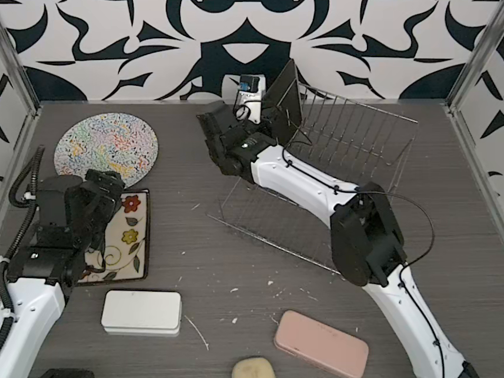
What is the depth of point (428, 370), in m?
0.653
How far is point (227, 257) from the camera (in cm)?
94.6
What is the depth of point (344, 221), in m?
0.605
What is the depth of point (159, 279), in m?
0.915
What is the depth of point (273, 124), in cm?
87.7
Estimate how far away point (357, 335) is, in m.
0.829
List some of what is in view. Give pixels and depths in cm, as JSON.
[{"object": "pink rectangular case", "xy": [343, 353], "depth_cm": 80.2}, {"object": "white rectangular case", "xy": [126, 313], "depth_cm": 81.7}]
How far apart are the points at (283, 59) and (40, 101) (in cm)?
70.6
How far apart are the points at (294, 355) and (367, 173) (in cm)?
46.8
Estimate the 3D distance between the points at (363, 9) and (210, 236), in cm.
65.5
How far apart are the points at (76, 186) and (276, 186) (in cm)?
31.0
